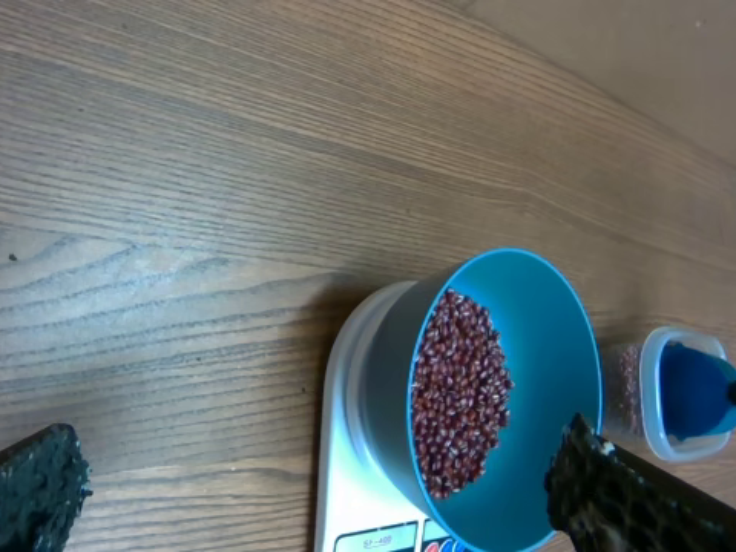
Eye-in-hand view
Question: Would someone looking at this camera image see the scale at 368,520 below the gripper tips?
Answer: Yes.

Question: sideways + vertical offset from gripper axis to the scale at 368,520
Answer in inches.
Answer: The sideways and vertical offset from the gripper's axis to the scale at 368,520 is 1.0 inches right and 7.9 inches down.

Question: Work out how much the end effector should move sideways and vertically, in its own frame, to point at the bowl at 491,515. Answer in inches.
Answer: Aligning the claw with the bowl at 491,515 in the tool frame takes 3.9 inches right and 7.4 inches down.

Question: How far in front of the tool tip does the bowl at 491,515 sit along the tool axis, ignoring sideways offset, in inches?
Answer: To be level with the bowl at 491,515, the gripper must still advance 5.3 inches.

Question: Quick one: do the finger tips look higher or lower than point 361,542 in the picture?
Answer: In the picture, the finger tips appear higher than point 361,542.

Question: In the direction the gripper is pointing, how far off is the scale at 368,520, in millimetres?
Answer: Counting only the direction the gripper points, the scale at 368,520 is ahead of the jaw tips by 142 millimetres.

